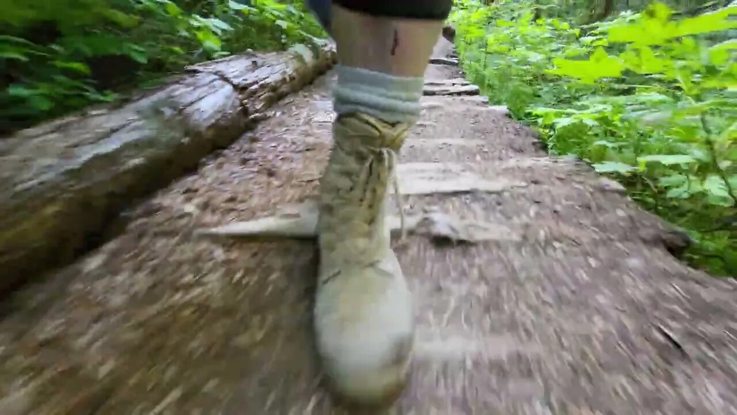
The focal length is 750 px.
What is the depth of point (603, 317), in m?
0.920
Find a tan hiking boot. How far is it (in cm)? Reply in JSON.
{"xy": [361, 267], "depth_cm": 87.2}
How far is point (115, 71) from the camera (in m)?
1.494
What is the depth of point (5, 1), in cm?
103.1
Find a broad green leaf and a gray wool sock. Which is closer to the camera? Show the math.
Broad green leaf: pixel (667, 159), depth ≈ 134.2 cm
Gray wool sock: pixel (378, 94), depth ≈ 86.8 cm
Compare the depths: 86.8 < 134.2
Closer to the camera: gray wool sock
